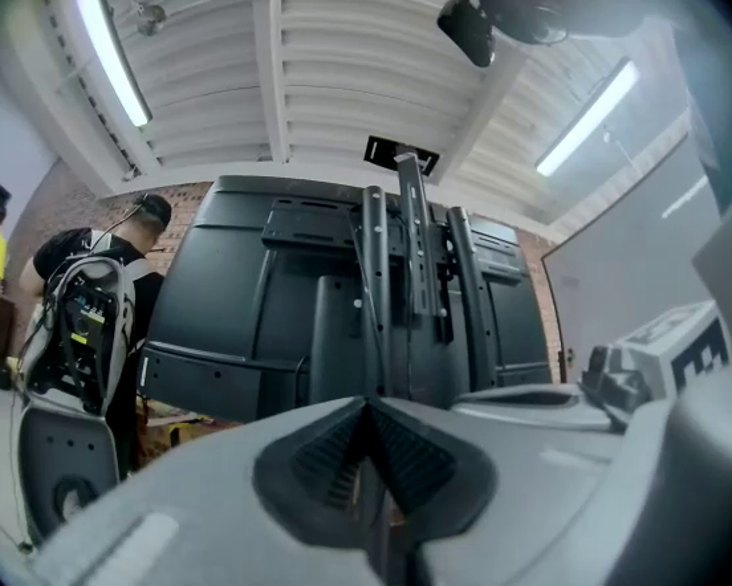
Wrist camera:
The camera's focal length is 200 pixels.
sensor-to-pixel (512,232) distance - 73.5 cm
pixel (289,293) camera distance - 40.1 cm
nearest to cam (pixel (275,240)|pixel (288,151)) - pixel (275,240)
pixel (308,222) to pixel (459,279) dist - 33.2 cm
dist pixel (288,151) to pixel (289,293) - 174.3 cm
